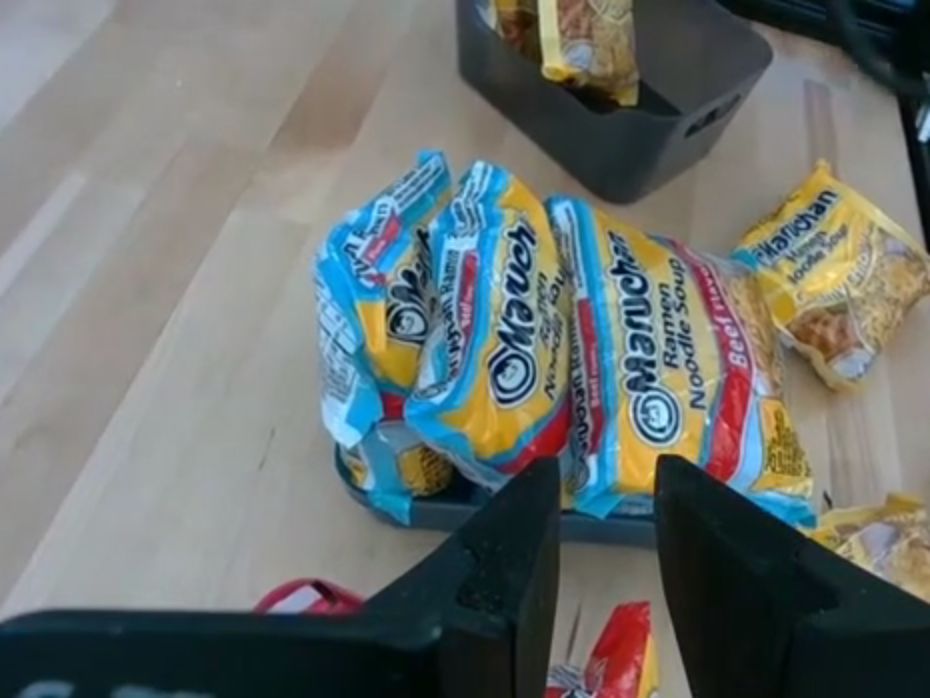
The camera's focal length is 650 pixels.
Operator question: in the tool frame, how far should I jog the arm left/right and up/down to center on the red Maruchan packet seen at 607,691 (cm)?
The gripper should go 0.6cm right and 7.8cm down.

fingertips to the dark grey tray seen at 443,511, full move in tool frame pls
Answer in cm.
It's 5.3cm left, 9.3cm down and 13.6cm forward.

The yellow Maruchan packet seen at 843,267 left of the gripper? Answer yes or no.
No.

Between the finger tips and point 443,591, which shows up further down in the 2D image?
Point 443,591 is further down in the 2D image.

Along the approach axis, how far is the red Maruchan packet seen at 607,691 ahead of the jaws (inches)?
Around 1.1in forward.

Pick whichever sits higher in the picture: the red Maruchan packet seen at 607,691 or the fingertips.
The fingertips are higher in the picture.

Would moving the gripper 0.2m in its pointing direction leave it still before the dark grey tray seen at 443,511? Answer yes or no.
No.

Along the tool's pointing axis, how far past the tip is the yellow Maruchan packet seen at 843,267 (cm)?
Roughly 30.9cm ahead of the tips.

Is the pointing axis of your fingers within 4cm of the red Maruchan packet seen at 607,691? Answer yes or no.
No.

